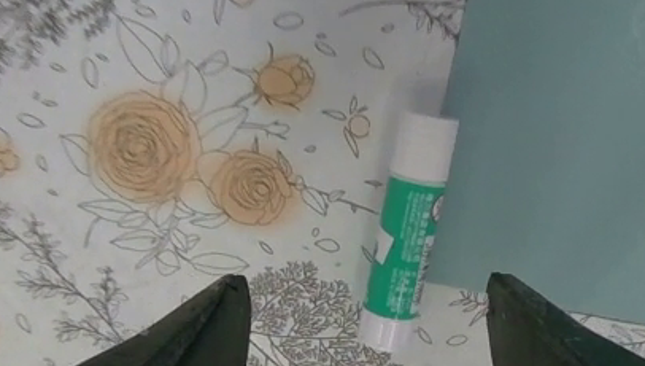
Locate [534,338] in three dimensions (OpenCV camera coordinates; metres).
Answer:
(0.033, 0.024, 0.104)

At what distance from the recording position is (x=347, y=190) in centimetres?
24.4

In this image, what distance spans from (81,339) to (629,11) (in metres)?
0.228

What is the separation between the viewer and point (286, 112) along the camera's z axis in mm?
241

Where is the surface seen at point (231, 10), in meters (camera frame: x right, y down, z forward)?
(-0.030, -0.058, 0.236)

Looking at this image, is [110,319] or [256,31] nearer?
[256,31]

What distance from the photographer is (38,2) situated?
9.46 inches

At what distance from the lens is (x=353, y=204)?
24.4 centimetres

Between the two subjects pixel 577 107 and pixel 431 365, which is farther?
pixel 431 365

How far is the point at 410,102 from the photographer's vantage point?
0.776 feet

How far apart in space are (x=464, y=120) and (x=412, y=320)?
72mm

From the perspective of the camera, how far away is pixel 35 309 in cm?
26.1

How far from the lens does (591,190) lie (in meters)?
0.236

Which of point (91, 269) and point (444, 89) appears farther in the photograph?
point (91, 269)

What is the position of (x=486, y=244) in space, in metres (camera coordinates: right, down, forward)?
(0.059, 0.022, 0.243)

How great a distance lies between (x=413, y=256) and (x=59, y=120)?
0.433 feet

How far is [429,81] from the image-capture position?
0.235 m

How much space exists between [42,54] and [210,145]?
6.5 cm

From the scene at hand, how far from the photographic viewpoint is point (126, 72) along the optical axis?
24.2cm

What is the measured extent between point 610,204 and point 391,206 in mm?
80

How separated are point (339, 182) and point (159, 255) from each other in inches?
2.79
